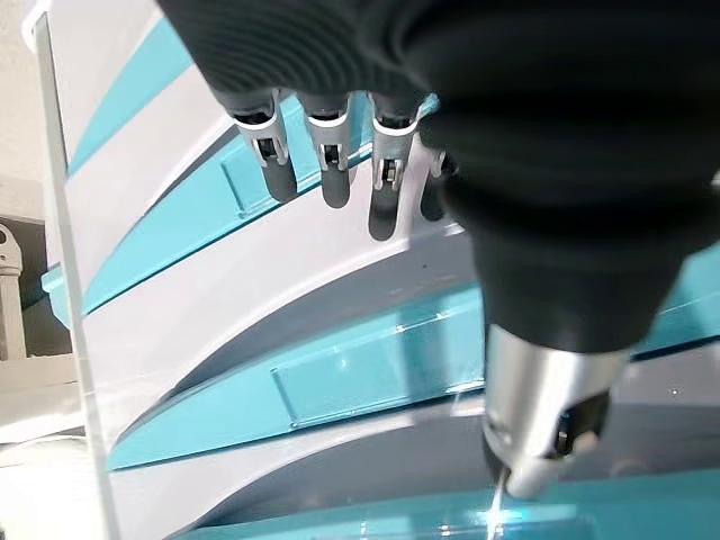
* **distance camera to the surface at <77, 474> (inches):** 34.7
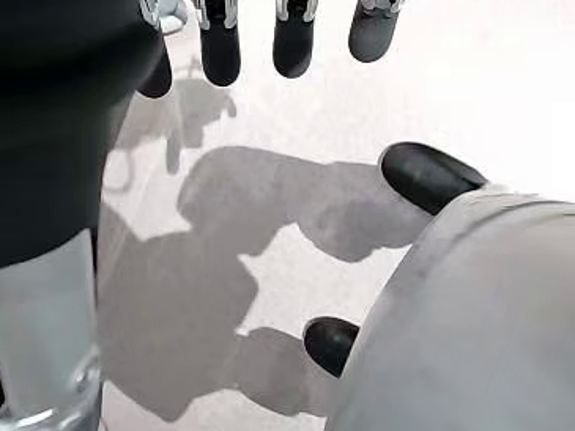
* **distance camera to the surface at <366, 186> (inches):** 26.0
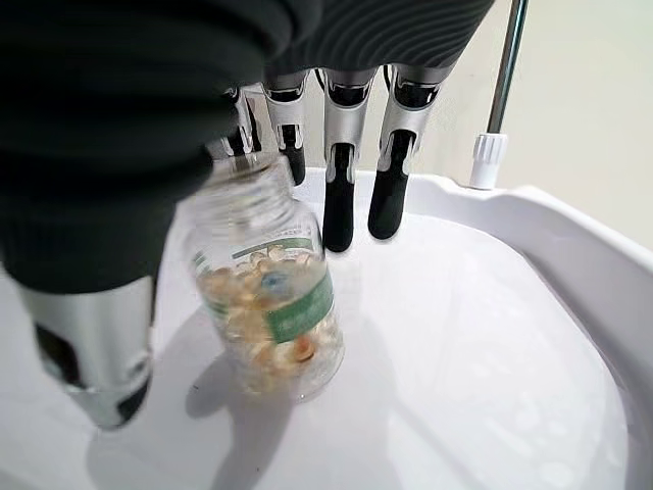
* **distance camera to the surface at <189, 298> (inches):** 9.3
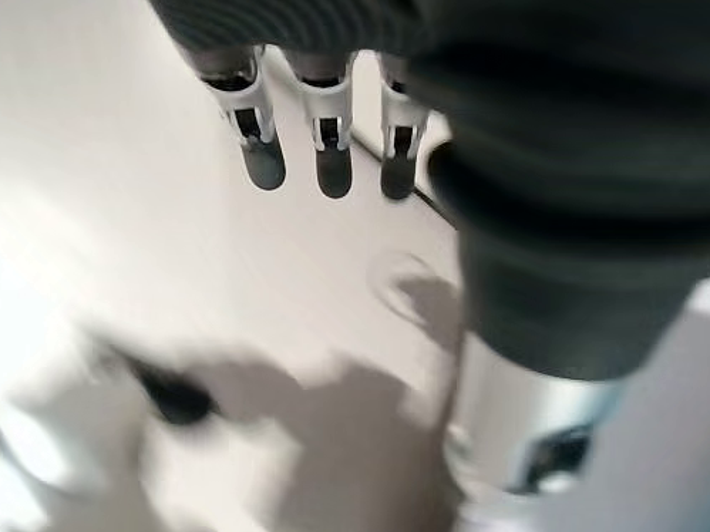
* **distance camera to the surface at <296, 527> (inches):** 24.5
